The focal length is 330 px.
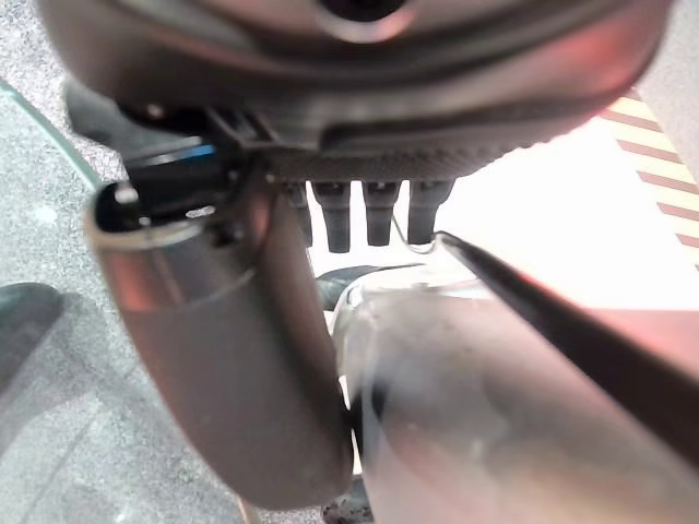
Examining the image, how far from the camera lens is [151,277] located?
0.053m

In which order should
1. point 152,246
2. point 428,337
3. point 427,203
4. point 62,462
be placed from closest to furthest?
point 152,246 → point 428,337 → point 427,203 → point 62,462

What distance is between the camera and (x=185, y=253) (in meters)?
0.052

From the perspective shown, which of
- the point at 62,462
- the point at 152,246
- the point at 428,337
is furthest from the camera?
the point at 62,462

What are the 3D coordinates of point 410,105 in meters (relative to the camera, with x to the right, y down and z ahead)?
(0.010, -0.025, 0.049)

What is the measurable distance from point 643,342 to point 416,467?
0.056m

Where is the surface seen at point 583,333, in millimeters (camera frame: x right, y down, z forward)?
(57, 15, 77)

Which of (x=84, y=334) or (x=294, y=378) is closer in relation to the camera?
(x=294, y=378)

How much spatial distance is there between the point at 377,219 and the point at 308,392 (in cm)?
8.9

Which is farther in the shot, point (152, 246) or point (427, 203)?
point (427, 203)

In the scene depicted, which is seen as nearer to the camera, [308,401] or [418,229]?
[308,401]

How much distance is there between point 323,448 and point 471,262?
3.08 inches

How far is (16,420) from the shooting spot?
50.2 centimetres

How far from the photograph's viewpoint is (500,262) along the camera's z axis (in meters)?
0.114

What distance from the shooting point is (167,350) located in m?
0.061

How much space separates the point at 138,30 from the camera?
39mm

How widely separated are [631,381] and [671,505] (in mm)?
22

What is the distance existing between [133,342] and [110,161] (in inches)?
23.30

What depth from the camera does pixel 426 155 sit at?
6.3cm

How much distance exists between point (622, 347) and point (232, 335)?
8.2 cm

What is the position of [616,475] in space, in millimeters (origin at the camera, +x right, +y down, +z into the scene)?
(48, 36, 56)

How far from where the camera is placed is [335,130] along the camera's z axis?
52 mm

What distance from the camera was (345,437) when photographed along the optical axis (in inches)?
3.77
